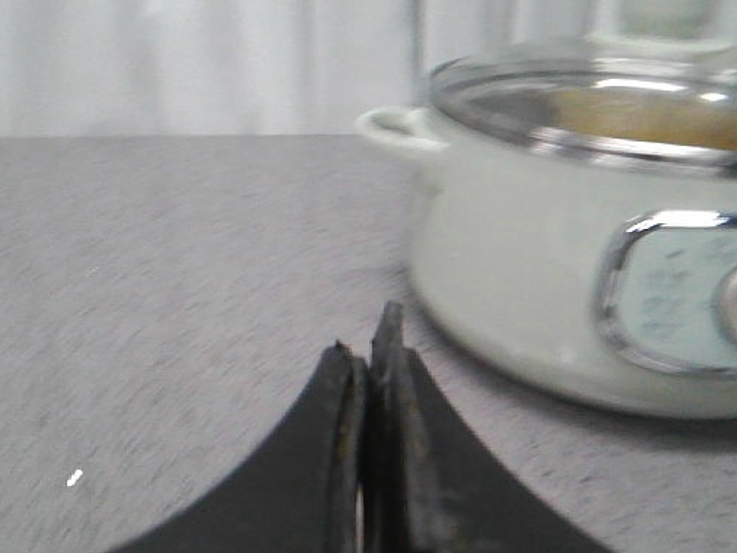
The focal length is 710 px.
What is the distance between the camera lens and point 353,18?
725mm

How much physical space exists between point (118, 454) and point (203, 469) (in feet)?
0.131

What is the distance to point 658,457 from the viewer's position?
32.3cm

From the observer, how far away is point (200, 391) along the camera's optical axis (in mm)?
363

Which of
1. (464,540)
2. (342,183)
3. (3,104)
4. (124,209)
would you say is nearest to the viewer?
(464,540)

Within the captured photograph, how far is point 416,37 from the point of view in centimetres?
74.6

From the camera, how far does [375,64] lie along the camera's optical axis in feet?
2.472

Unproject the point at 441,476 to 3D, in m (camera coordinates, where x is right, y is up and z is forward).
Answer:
(0.008, -0.022, 0.079)

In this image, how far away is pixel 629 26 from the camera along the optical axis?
1.165 ft

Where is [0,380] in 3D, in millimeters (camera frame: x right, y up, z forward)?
(-186, -52, 371)

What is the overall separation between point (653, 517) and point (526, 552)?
0.850ft

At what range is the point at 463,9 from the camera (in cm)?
73.3

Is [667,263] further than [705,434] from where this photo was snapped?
No

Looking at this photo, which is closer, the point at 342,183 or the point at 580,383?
the point at 580,383

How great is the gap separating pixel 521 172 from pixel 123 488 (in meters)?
0.213

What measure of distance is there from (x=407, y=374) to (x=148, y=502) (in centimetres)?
22.1

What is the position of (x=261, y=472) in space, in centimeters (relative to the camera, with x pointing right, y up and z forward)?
(-1.2, -2.1, 7.9)

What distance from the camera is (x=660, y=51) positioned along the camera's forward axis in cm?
34.2

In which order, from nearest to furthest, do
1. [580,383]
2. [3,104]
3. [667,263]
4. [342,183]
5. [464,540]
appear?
[464,540]
[667,263]
[580,383]
[342,183]
[3,104]

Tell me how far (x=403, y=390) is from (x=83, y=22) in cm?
70.7

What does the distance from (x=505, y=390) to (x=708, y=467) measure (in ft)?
0.313

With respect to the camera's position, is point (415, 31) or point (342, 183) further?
point (415, 31)

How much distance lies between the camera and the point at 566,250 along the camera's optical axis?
0.303m
